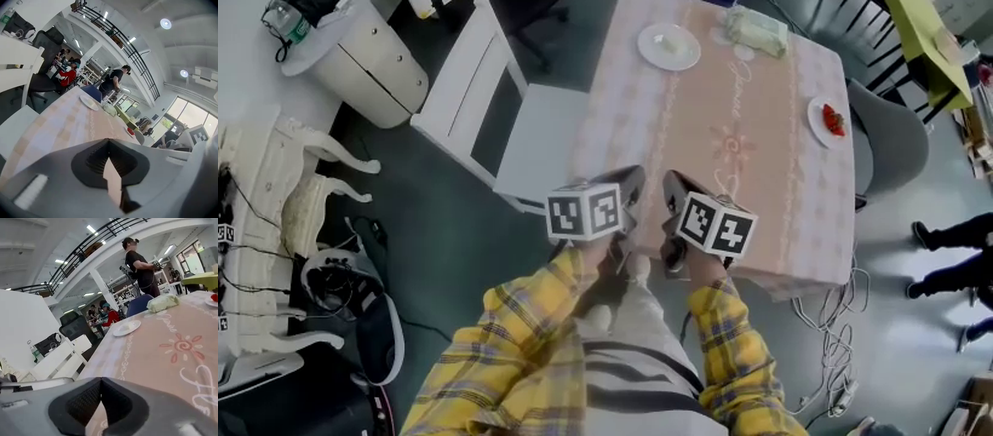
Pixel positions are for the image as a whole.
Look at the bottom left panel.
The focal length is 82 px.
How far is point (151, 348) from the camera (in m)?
0.203
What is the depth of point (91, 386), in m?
0.078
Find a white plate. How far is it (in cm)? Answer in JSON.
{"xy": [127, 327], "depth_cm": 40.5}
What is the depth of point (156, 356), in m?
0.173
